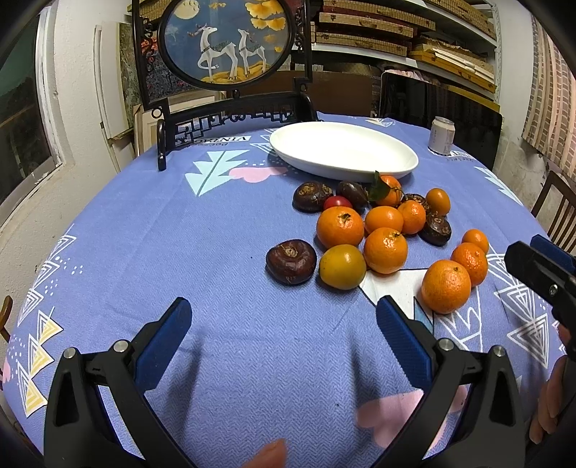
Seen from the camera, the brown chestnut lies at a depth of 17 cm.
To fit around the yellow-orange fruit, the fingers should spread 4 cm.
